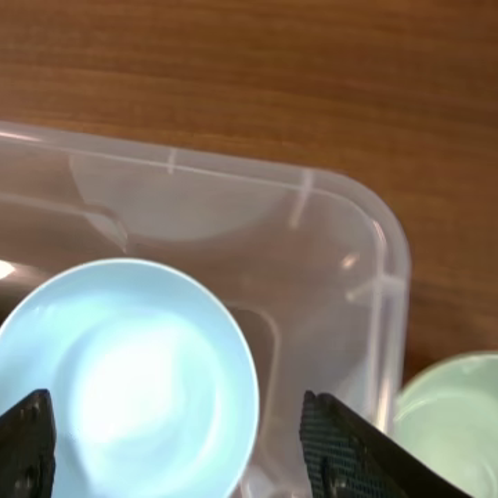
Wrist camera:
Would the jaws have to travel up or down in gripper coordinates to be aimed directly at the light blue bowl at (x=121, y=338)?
down
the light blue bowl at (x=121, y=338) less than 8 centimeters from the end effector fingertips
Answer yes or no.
no
